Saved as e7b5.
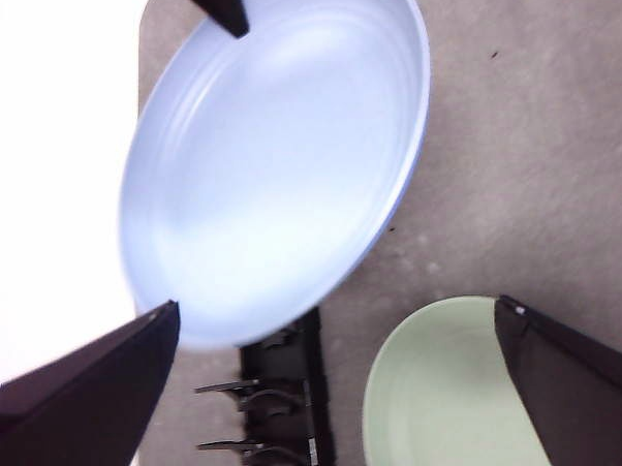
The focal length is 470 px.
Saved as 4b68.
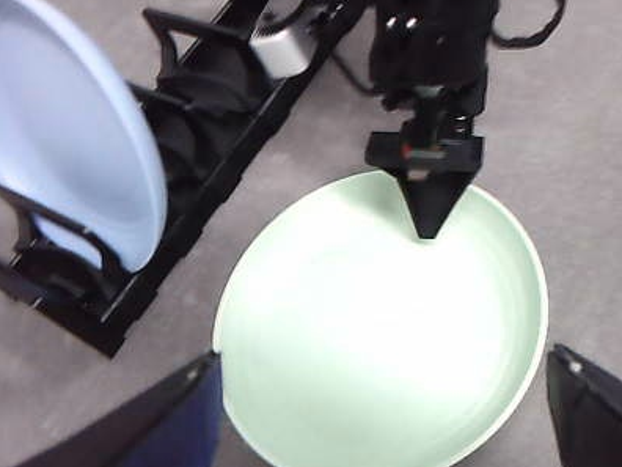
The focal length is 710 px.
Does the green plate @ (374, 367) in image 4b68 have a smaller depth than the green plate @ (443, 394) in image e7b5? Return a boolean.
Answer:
False
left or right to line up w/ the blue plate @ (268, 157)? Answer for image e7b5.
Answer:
Left.
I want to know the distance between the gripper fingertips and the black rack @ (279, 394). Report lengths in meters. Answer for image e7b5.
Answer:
0.348 m.
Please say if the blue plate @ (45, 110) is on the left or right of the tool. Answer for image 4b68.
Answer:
Left.
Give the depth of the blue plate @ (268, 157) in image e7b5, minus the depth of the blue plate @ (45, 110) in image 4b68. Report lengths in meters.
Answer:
-0.201 m.
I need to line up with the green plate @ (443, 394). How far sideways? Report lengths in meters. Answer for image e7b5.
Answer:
Right by 0.081 m.
